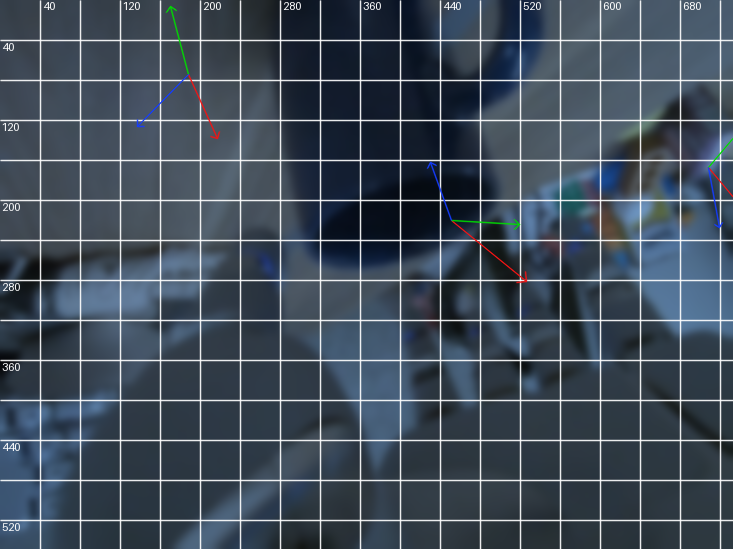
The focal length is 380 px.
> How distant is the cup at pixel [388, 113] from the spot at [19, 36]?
The distance is about 15.2 cm.
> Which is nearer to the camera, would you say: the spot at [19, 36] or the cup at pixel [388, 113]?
Closer: the cup at pixel [388, 113]
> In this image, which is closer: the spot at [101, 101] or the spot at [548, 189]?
the spot at [101, 101]
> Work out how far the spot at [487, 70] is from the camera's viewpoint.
Somewhere near 11.1 cm.
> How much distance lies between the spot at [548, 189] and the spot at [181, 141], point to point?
About 61.0 cm, straight-line.
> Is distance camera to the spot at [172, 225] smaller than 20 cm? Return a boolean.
false
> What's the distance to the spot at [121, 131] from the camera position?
Looks like 22.8 cm.
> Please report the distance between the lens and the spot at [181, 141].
It's roughly 24.2 cm from the lens.
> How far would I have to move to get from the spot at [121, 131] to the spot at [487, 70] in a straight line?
That's roughly 20.2 cm.
